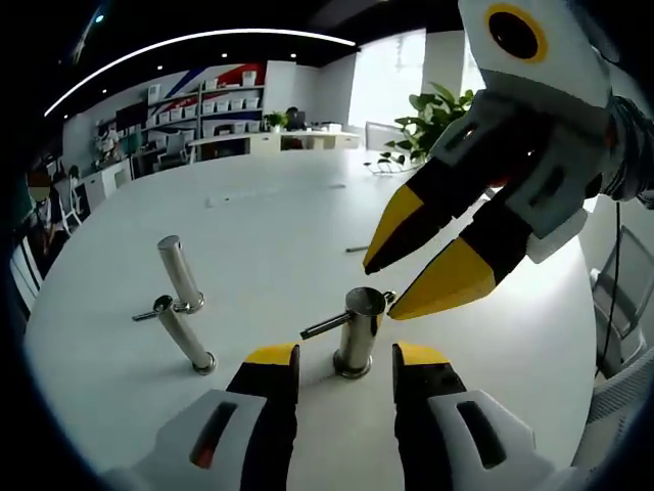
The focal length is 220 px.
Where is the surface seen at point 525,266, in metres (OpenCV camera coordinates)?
(0.306, 0.027, 0.261)

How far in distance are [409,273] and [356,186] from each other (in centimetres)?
30.6

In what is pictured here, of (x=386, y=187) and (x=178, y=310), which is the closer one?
(x=178, y=310)

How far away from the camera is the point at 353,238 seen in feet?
0.910

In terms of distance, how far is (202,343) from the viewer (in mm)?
128

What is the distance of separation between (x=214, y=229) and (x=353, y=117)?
438.9cm

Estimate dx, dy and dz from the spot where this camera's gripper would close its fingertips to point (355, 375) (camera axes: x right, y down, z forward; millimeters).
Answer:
(6, 23, 8)

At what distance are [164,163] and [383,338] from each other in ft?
16.146

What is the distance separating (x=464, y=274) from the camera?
73mm

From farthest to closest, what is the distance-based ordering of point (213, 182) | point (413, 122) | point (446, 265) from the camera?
1. point (413, 122)
2. point (213, 182)
3. point (446, 265)

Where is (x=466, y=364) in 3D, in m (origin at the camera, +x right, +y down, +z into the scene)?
(0.098, 0.089, 0.131)

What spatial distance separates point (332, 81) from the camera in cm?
395.2

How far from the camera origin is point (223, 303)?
0.541 ft

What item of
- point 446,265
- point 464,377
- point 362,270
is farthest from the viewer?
point 362,270

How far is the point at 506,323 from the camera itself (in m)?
0.165

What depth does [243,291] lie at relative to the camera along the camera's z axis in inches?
7.11

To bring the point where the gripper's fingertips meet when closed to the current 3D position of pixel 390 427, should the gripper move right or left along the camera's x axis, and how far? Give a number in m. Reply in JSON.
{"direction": "right", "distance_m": 0.026}

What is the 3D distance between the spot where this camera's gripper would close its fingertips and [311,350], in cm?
3.7

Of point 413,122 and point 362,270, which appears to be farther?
point 413,122

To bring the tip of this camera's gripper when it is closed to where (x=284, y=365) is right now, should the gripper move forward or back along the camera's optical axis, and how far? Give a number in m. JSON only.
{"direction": "back", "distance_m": 0.037}

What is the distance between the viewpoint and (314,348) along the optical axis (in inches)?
5.60

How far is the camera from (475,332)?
0.158m

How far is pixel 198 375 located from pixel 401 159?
0.642 meters

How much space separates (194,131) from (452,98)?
511.9cm

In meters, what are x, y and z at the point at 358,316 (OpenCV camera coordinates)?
(0.008, 0.029, 0.093)

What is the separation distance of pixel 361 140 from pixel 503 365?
13.635 feet

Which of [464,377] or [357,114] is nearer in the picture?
[464,377]
